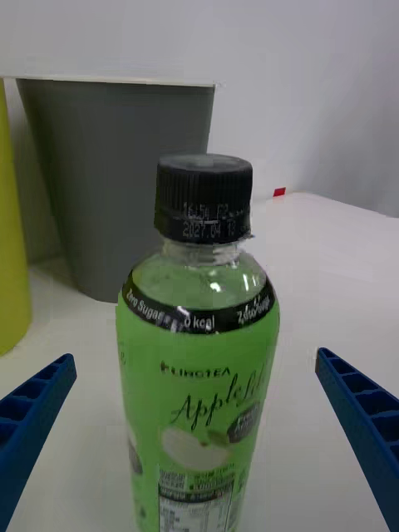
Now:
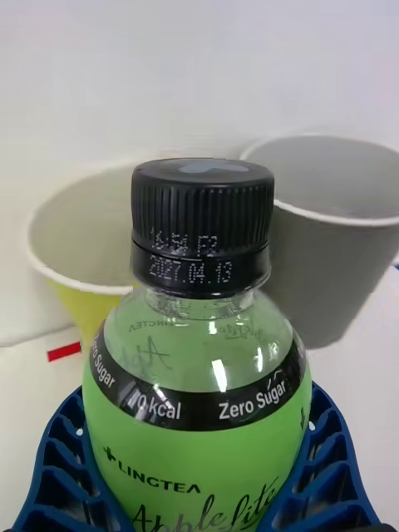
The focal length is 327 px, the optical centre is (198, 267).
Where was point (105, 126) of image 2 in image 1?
out of view
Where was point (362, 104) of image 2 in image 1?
[159, 61]
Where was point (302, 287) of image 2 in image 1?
[102, 198]
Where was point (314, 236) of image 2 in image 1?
[86, 113]
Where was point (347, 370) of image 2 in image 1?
hidden
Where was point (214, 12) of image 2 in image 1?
out of view
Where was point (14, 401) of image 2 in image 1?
out of view
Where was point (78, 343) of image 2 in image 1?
out of view
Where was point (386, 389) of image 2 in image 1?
hidden
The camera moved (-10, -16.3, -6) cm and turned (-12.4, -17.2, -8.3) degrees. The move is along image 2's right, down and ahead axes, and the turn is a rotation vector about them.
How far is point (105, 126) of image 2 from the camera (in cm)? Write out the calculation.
Same point in image 1: out of view, so can't triangulate
Depth by eye: about 33.9 cm
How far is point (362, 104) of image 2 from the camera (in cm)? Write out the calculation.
Same point in image 1: (159, 61)
Lens distortion: small
Without the rotation = (159, 61) rotated by (12.4, 17.2, 8.3) degrees = (303, -60)
Shift in y = -60 - 104 = -164 px
Pixels from centre = -60 - 267 = -327 px
Depth = (focal length * move down - pixels from centre * move ahead) / shift = (327 * (-16.3) - (-327) * (-6)) / (-164) = (-5330.1 - 1962) / (-164) = -7292.1 / (-164) = 44.5 cm
